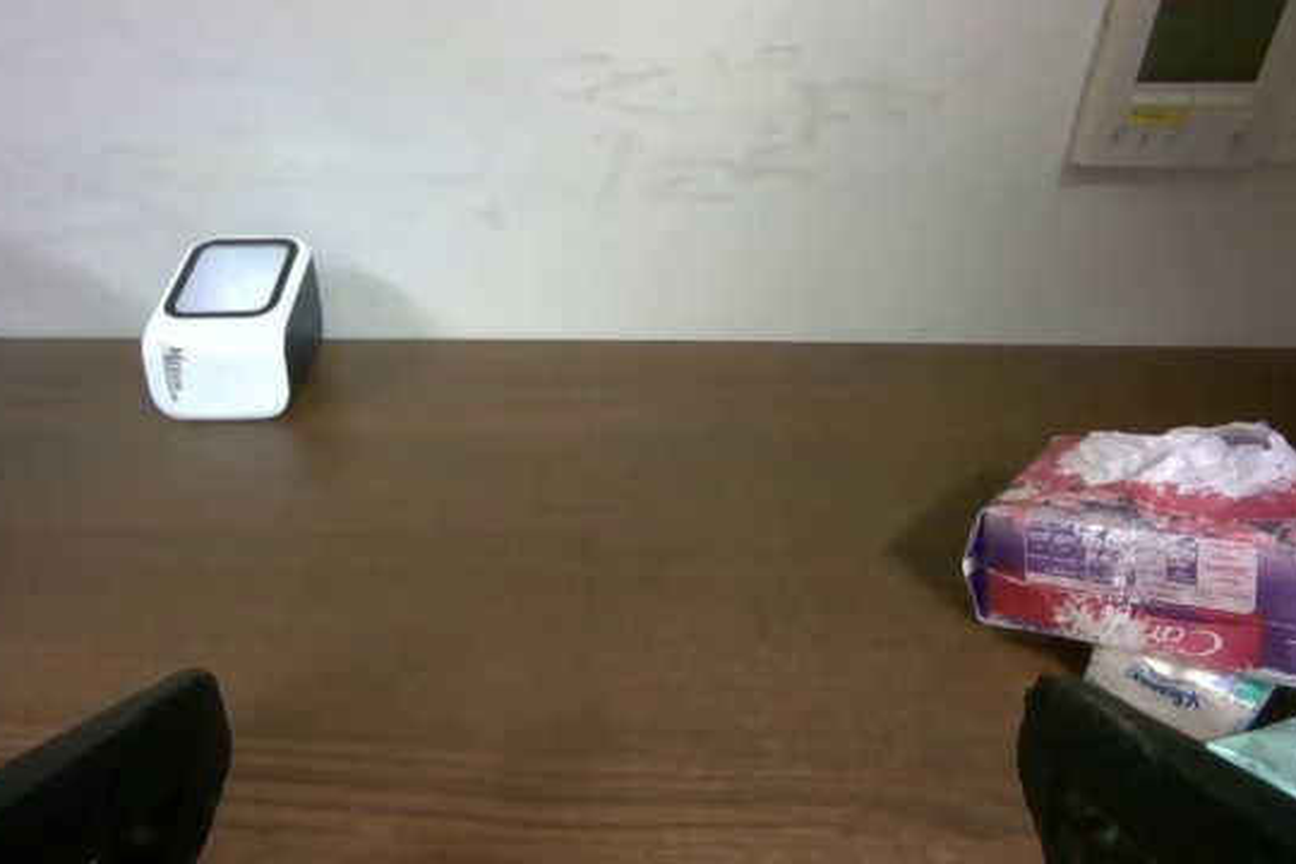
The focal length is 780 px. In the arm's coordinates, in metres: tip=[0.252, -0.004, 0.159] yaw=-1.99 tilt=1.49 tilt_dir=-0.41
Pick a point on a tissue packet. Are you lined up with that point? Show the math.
Tissue packet: pixel (1208, 704)
Going straight down, the gripper lands: below the image
Offset right in the image ≈ 0.215 m
Offset up in the image ≈ 0.134 m
Image right, in the arm's axes = (cos(yaw), sin(yaw)) = (cos(-1.99), sin(-1.99)) = (-0.407, -0.913)
Image up, in the arm's axes = (-sin(yaw), cos(yaw)) = (0.913, -0.407)
Move = offset right × image right + offset up × image up = 0.215 × (-0.407, -0.913) + 0.134 × (0.913, -0.407) = (0.035, -0.251) m
Target = tip + move = (0.252, -0.004) + (0.035, -0.251) = (0.287, -0.255) m
Length of the move = √(0.035² + (-0.251)²) = 0.253 m
Lined up (within 0.02 m)? 0.253 ≥ 0.02, so no
